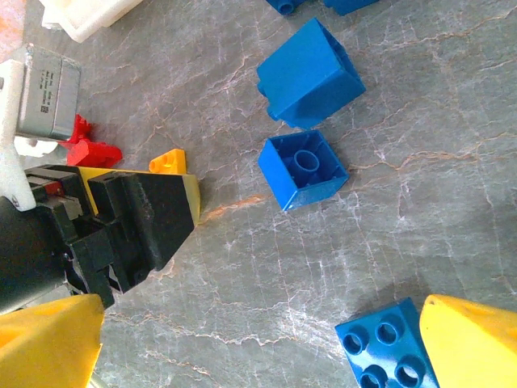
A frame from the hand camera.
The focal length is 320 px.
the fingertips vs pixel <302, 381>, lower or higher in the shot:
Higher
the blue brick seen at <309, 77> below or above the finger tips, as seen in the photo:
Above
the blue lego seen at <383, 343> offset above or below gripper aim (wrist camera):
Down 4.0 centimeters
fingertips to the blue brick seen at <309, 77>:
Right 2.2 centimeters, up 5.6 centimeters, forward 8.4 centimeters
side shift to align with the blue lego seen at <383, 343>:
Right 4.9 centimeters
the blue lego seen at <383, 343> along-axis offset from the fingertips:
1.9 centimeters
